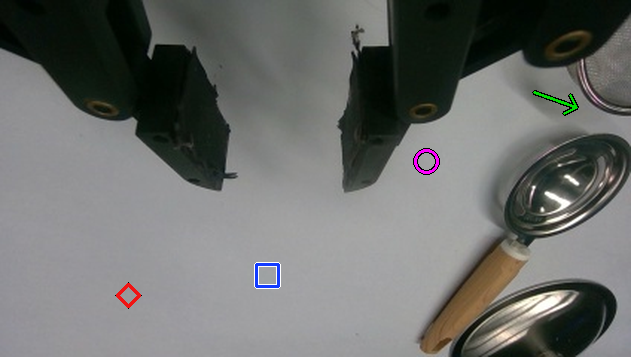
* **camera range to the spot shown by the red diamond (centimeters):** 21
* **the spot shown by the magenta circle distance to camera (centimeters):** 18
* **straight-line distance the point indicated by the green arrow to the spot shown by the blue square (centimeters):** 21
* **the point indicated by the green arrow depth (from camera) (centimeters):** 17
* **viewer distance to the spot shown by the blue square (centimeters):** 21
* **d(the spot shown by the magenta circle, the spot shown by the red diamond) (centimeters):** 21
